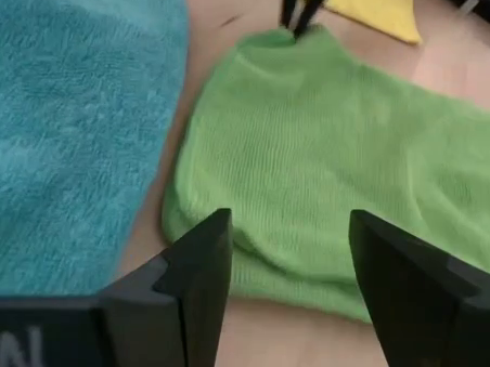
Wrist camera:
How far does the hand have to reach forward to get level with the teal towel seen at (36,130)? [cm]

approx. 3.9 centimetres

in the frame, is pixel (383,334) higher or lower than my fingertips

lower

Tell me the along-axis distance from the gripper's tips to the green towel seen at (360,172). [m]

approx. 0.110 metres

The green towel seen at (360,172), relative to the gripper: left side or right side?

right

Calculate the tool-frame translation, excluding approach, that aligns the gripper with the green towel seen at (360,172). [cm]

right by 5.7 centimetres, down by 2.1 centimetres

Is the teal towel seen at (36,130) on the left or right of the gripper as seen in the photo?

left

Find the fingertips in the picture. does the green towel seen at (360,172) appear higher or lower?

higher

